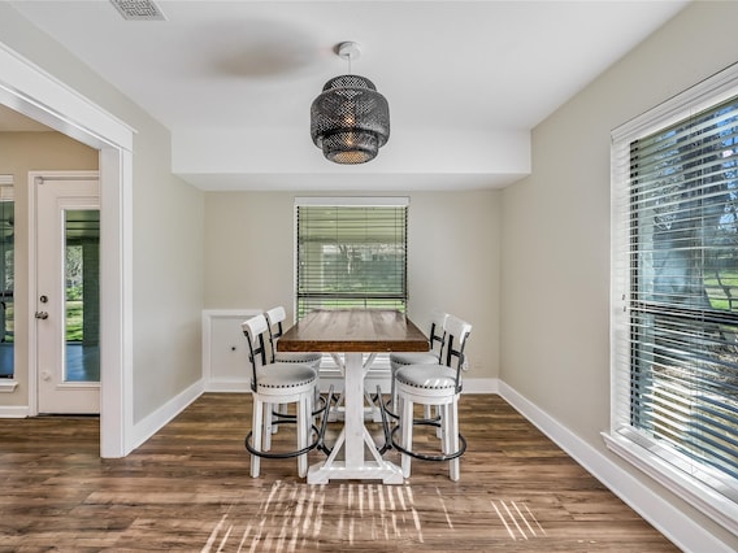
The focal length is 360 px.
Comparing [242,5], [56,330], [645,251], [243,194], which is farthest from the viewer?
[243,194]

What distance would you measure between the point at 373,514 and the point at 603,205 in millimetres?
2273

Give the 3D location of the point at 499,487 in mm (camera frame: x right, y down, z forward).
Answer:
(783, 1279, 2211)

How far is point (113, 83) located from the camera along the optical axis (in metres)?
2.31

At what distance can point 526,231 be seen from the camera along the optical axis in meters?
3.31

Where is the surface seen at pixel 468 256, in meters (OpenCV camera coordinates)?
(1.06, -0.22, 3.93)

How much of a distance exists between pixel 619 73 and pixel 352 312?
2.56 m

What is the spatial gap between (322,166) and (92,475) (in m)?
2.80

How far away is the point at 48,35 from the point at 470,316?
154 inches

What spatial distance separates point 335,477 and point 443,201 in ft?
9.35

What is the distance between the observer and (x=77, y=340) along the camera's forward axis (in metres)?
3.10

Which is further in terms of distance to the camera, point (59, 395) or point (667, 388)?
point (59, 395)

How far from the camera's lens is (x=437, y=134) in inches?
127

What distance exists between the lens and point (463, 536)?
1.80m

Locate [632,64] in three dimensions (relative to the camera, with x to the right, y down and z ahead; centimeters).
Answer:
(145, -118, 207)

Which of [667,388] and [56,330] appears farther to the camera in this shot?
[56,330]

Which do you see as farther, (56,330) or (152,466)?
(56,330)

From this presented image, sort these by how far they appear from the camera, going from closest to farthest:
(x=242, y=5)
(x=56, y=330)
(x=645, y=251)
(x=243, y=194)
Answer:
(x=242, y=5)
(x=645, y=251)
(x=56, y=330)
(x=243, y=194)

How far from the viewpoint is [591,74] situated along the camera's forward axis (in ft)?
7.62

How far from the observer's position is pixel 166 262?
301 centimetres

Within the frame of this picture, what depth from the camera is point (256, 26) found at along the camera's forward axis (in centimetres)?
179

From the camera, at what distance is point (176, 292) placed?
318 centimetres

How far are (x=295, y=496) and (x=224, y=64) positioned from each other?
2.60 m
